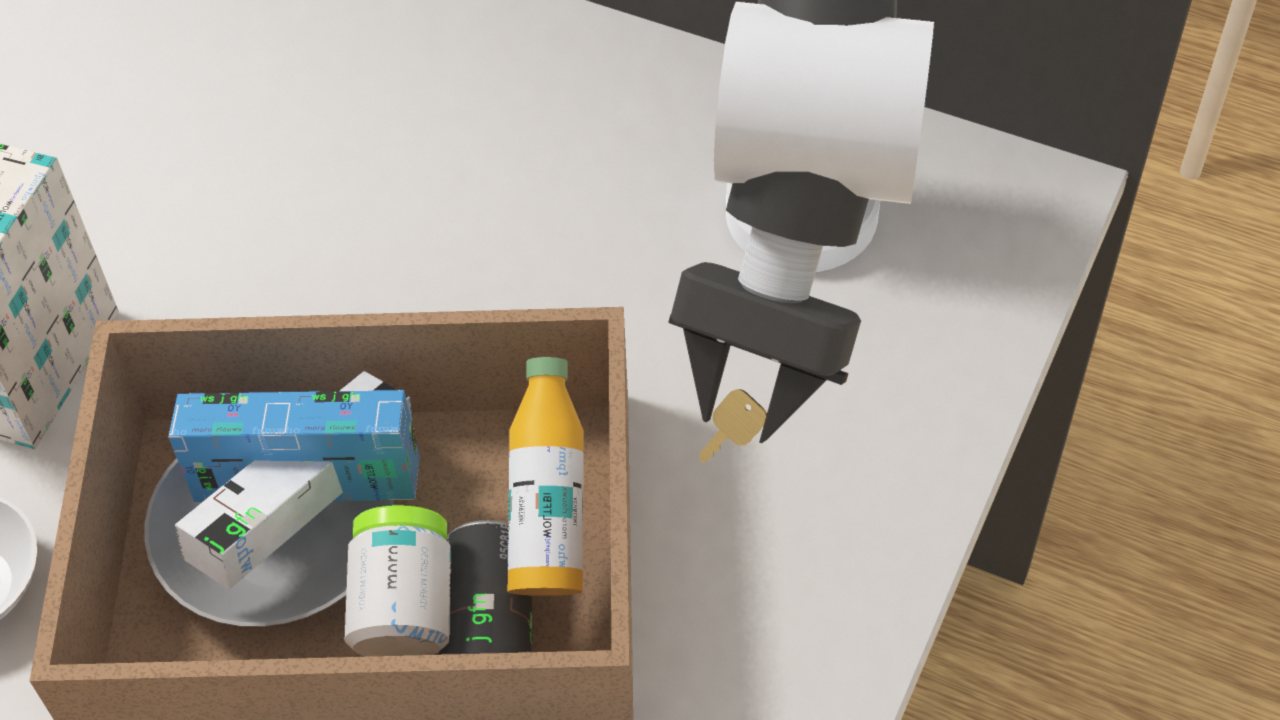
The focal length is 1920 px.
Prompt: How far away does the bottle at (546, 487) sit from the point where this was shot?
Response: 1.35 metres

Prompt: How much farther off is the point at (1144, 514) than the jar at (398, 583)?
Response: 1.00 metres

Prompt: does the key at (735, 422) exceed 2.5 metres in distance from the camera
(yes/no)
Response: no

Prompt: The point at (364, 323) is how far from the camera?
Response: 1.45 metres

